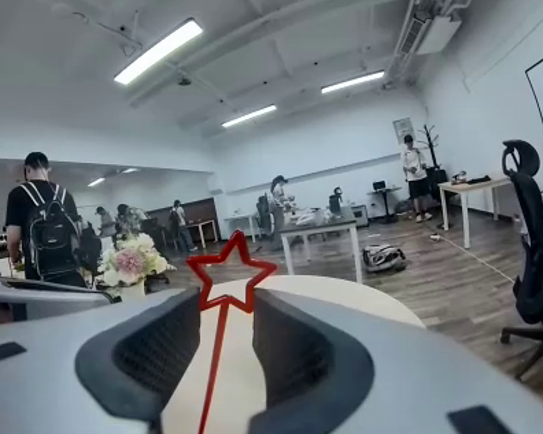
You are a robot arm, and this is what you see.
- Say the depth of the point at (294,248). Answer in meters. Roughly is fine.
- 4.0 m
- Straight-line distance, the point at (358,110) to the point at (295,34)? Answer in meters. Roughly is fine.
- 2.5 m
- distance camera the point at (366,281)
Answer in meters. Roughly is fine.
- 2.2 m
- Give the depth of the point at (247,92) relative to the camera. Answer in meters. Roughly is fine.
- 3.7 m
- Could you tell me how far apart the point at (247,92) and the point at (41,138) really are? Answer in meters. Roughly is fine.
- 3.6 m
- Determine whether the point at (358,110) or the point at (288,267) is closer to the camera.
- The point at (288,267)
- Work out how far the point at (41,138) is from the camera's viewpoint. Answer in meters. Roughly is fine.
- 1.5 m
